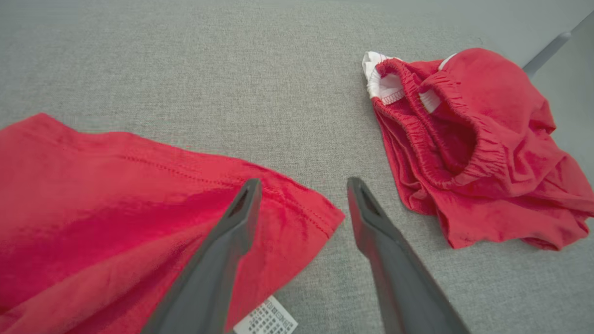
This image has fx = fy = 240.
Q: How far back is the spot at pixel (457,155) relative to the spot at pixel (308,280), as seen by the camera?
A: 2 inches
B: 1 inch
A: B
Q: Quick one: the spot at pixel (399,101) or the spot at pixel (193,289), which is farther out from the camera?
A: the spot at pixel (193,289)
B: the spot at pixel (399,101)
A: B
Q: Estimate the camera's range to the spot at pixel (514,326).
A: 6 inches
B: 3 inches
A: A
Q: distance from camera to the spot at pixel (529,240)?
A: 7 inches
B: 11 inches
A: A
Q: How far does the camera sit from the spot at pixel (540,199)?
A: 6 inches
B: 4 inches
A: A
